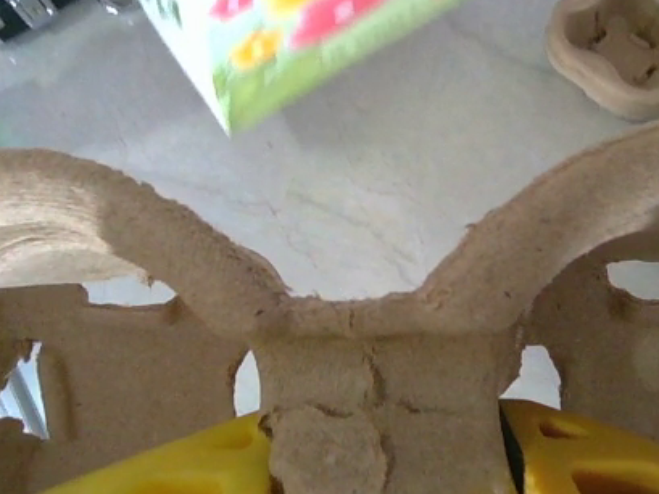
> what is distance of the point at x=582, y=230 to the camera
Use mm.
It's about 63 millimetres away.
> Estimate the camera's range to the point at x=166, y=216. Use mm.
Somewhere near 69 millimetres.
> Report the depth value at the point at x=287, y=327. Use mm.
About 68 millimetres.
> From the camera, how far is the point at x=97, y=407 (mm)?
Roughly 116 millimetres from the viewpoint.
> What is the distance between the camera and the point at x=393, y=361 (mm)?
Roughly 68 millimetres.
> How do the point at x=107, y=87 and the point at x=149, y=224 compare, which is closer to the camera?
The point at x=149, y=224 is nearer.
